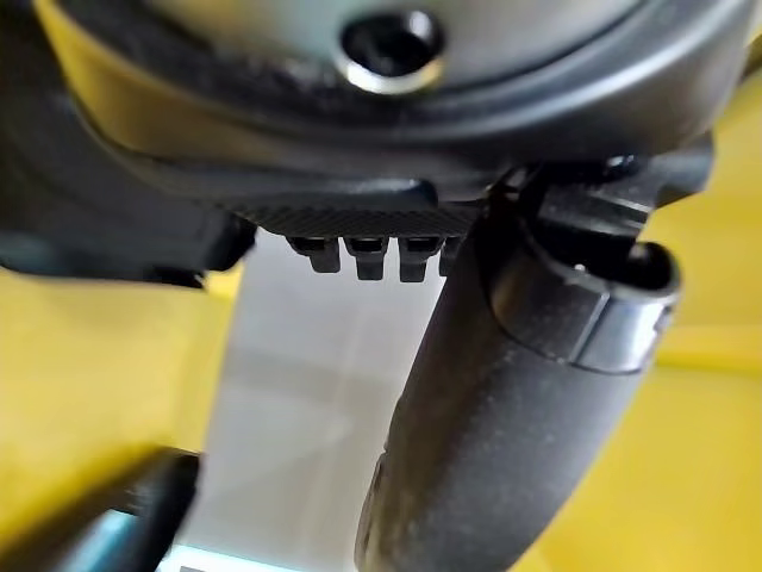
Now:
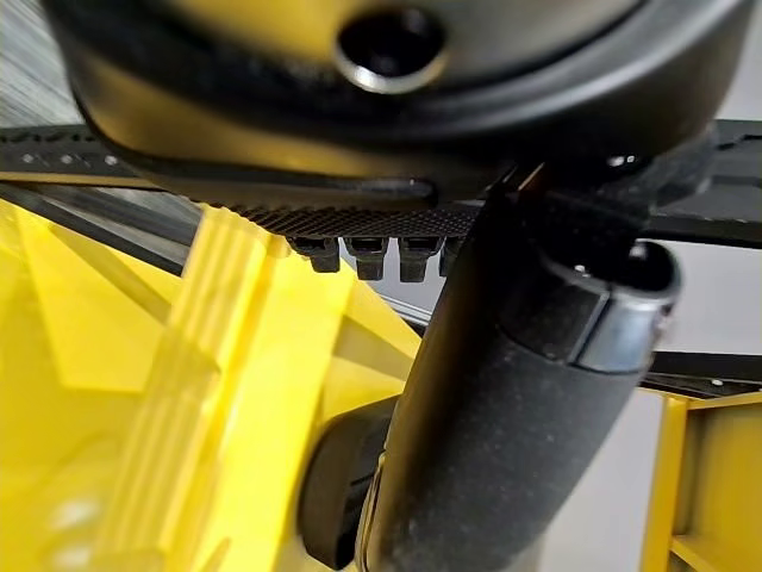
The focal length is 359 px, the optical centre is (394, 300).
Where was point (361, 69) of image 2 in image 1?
moved
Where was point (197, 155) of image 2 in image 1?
on the gripper
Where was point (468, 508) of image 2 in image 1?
on the gripper
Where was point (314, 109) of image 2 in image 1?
on the gripper
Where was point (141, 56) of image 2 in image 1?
on the gripper
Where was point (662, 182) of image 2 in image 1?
on the gripper
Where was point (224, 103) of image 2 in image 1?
on the gripper
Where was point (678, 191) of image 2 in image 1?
on the gripper
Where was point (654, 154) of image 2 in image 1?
on the gripper
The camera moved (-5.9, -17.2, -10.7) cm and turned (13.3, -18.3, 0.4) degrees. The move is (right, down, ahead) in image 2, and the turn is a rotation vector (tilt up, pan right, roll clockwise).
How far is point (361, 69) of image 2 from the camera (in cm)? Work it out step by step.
Same point in image 1: it moved, so can't triangulate
Estimated depth ~ 4.4 cm
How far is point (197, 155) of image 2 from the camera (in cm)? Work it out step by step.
Same point in image 1: it moves with the camera, so can't triangulate
Estimated depth ~ 5.3 cm
